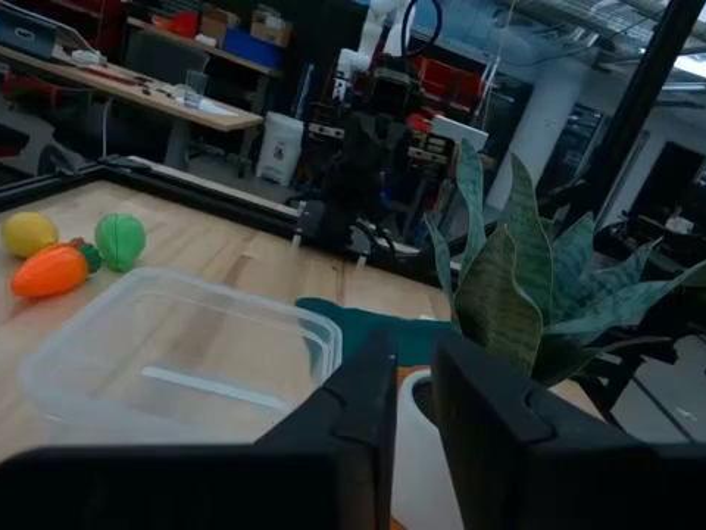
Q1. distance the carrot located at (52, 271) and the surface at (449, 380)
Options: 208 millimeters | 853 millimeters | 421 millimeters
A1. 421 millimeters

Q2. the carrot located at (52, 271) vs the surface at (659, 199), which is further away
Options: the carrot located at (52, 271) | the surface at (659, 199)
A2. the surface at (659, 199)

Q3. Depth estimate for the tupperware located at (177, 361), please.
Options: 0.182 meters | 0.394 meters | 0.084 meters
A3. 0.394 meters

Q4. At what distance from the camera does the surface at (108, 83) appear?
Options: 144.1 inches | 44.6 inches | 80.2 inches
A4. 80.2 inches

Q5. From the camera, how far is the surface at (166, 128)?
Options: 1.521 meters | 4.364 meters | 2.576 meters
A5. 2.576 meters

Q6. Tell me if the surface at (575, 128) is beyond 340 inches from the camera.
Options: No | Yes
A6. No

